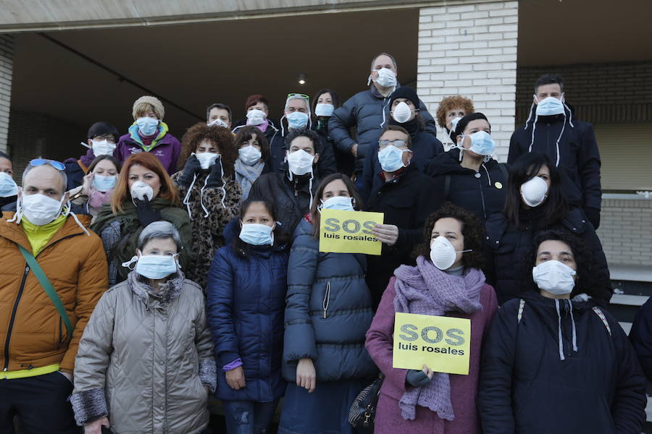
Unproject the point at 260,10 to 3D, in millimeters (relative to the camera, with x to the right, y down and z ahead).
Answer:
(-925, -2918, 6723)

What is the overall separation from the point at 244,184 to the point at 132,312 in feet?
5.72

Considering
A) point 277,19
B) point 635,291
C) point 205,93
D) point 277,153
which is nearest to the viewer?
point 277,153

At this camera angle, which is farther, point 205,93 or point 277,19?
point 205,93

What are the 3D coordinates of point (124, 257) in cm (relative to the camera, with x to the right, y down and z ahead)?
(-131, 26, 310)

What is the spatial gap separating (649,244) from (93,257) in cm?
857

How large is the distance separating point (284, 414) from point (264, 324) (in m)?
0.55

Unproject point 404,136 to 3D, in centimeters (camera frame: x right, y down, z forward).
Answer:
(57, -59, 346)

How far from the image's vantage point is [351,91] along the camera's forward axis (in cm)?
1085

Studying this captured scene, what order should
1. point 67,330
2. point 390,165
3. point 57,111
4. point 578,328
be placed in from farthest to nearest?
1. point 57,111
2. point 390,165
3. point 67,330
4. point 578,328

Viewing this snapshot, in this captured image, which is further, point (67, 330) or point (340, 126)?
point (340, 126)

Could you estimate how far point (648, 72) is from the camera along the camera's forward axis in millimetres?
8219

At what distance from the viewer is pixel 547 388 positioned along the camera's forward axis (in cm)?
230

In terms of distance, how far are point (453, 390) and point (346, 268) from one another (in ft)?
3.10

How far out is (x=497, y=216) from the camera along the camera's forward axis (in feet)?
10.1

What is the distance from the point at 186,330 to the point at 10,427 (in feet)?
3.81

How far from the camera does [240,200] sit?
12.6 feet

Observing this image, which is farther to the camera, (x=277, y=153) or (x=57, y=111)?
(x=57, y=111)

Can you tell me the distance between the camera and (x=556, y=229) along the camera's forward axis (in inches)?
113

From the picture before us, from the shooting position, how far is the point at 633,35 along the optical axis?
7355 millimetres

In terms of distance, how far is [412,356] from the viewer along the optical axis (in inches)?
93.6

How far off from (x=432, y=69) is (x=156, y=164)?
385 centimetres

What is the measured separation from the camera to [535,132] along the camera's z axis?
399 centimetres
